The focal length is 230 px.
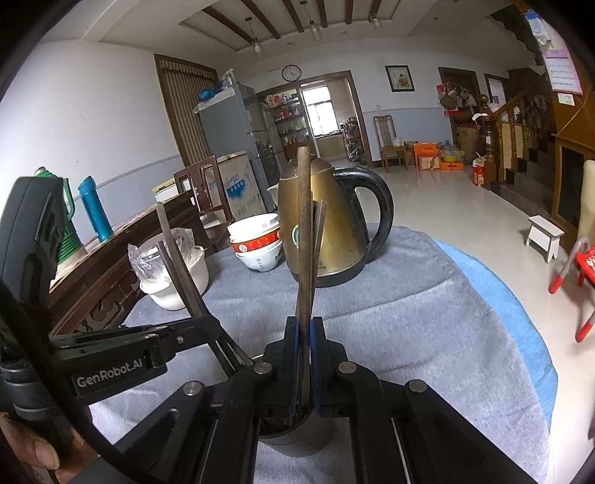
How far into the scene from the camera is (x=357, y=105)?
342.6 centimetres

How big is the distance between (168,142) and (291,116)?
2753mm

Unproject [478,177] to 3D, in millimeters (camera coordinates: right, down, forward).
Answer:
(2309, -1113, 2150)

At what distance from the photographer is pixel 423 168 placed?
3.241m

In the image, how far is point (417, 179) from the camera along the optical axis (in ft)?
9.316

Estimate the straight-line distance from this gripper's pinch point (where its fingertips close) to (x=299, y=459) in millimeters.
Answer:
172

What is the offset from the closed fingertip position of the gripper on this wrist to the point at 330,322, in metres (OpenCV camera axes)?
(0.042, 0.052, 0.202)

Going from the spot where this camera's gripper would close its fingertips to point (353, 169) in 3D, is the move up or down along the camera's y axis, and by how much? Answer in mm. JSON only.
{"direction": "up", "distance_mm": 188}

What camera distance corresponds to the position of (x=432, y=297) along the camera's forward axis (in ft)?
1.020

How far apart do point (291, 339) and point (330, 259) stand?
0.286 meters

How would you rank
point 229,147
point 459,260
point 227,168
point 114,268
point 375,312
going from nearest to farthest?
point 375,312
point 459,260
point 114,268
point 227,168
point 229,147

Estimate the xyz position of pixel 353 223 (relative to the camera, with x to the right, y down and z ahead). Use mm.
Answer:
(87, -65, 371)

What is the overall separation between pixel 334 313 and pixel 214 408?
0.984ft

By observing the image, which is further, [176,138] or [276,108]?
[276,108]

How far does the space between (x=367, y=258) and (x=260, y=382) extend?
377 mm

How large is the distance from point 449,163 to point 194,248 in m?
4.124

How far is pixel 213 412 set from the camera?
63mm

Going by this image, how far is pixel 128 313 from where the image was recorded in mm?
517

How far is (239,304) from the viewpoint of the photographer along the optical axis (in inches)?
16.93

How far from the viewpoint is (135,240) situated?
0.578 metres

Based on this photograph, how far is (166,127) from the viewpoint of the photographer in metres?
1.812

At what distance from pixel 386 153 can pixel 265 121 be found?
7.364ft

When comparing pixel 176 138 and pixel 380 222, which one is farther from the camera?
pixel 176 138

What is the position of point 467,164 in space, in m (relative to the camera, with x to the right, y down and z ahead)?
(3.109, -1.827, 3.141)

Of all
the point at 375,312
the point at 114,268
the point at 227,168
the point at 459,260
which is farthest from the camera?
the point at 227,168

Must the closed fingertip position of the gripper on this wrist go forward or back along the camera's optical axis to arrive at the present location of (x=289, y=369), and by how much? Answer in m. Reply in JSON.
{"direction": "back", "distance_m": 0.048}
